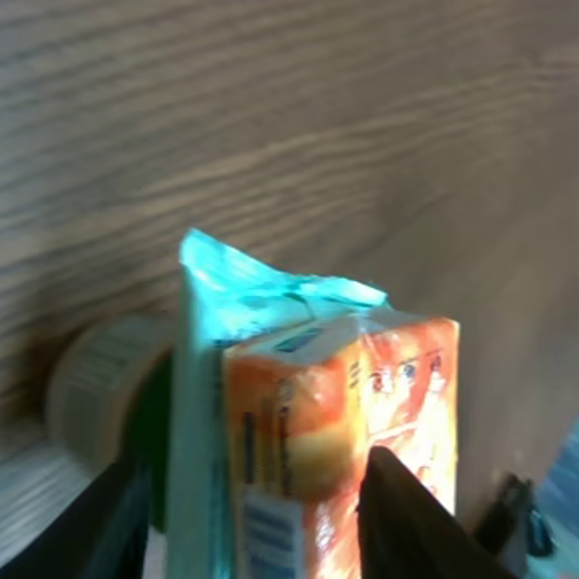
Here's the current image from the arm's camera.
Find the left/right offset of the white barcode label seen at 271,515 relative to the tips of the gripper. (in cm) right by 0.6 cm
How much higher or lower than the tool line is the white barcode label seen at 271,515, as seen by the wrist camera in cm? down by 1.0 cm
